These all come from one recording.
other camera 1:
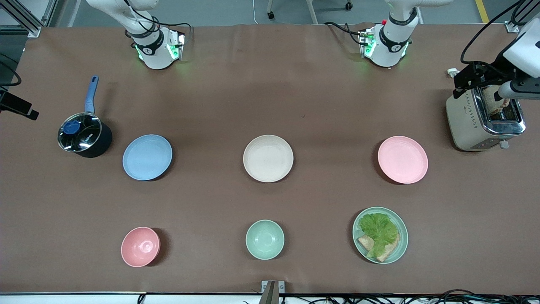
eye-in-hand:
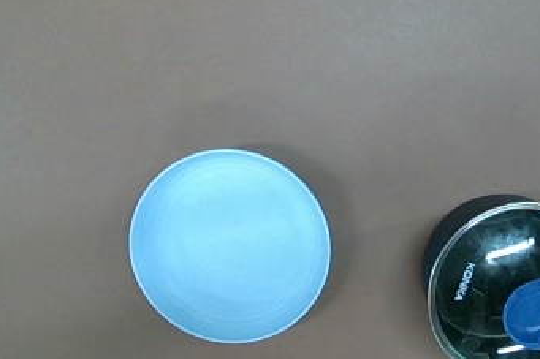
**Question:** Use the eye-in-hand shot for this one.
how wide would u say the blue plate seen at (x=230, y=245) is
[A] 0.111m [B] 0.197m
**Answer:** [B] 0.197m

